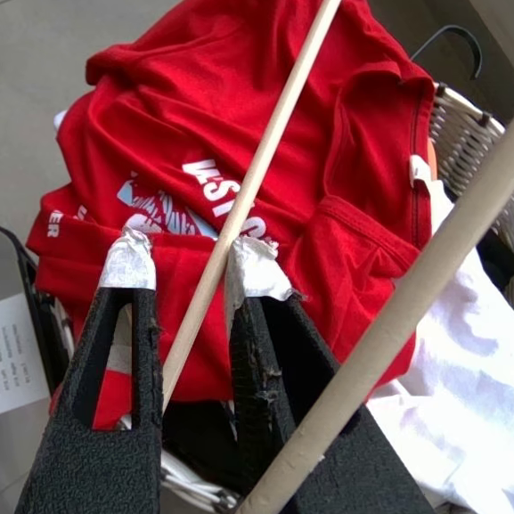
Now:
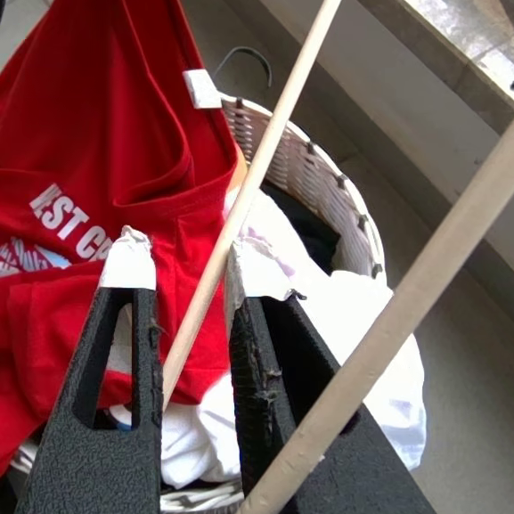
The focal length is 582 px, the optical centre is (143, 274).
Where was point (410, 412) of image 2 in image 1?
out of view
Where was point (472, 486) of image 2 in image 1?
out of view
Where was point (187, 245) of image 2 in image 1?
[364, 243]
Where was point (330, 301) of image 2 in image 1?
[513, 343]
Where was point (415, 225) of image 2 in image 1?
out of view
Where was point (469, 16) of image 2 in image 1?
out of view
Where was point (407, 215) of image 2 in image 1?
out of view
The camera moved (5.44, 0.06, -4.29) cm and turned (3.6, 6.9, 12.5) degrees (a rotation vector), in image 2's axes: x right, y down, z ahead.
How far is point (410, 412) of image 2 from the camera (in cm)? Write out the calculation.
Same point in image 1: out of view, so can't triangulate
Depth by eye ≈ 38.0 cm
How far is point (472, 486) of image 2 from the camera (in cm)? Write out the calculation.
Same point in image 1: out of view, so can't triangulate
Depth by eye ≈ 69.1 cm
